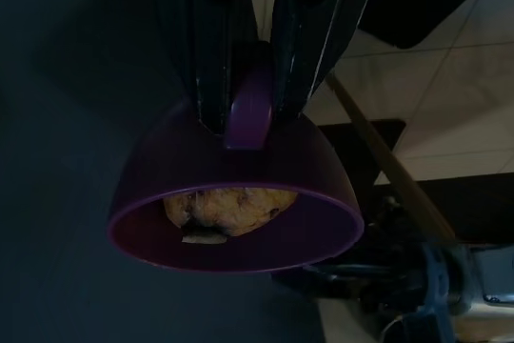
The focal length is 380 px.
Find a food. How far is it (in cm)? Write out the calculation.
Location: (209, 215)
Endpoints: (172, 222), (289, 206)
Apparent size = sqrt((289 - 172)^2 + (222 - 206)^2) = 118 px
Real size: about 5.1 cm
Depth = focal length * real size / apparent size = 380 * 5.1 / 118 = 16.4 cm
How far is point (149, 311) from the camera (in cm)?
38.2
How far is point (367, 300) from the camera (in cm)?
35.4
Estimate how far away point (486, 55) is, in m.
1.140
